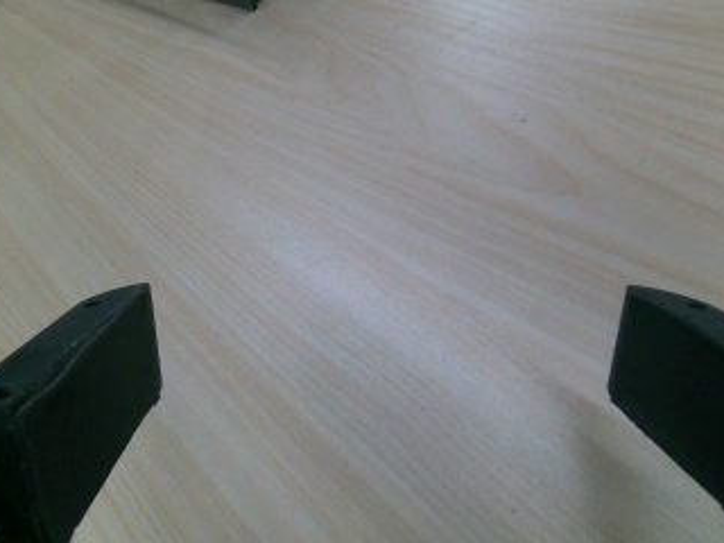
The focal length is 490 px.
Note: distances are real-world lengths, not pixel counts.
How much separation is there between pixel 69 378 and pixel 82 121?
0.205m

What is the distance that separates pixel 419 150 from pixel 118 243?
11.6 centimetres

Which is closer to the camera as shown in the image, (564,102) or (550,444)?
(550,444)

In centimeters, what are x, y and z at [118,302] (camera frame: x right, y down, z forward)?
(-4.1, 0.5, 8.0)

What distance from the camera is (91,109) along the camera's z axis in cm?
22.9

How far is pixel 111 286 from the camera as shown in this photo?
0.169 m

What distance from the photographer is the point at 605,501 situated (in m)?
0.109

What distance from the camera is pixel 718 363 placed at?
73 mm

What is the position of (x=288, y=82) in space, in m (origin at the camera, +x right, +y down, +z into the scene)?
(-0.032, -0.081, 0.208)

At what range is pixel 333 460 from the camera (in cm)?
12.4

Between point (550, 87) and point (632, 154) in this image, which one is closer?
point (632, 154)

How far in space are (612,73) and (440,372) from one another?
0.124 m

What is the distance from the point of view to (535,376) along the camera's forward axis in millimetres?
126

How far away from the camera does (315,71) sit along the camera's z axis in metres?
0.208

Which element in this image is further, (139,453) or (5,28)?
(5,28)

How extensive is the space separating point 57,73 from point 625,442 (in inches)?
11.86

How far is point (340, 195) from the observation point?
169 millimetres

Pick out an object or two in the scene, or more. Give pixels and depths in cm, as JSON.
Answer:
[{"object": "tabletop", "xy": [381, 306], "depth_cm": 14.4}]
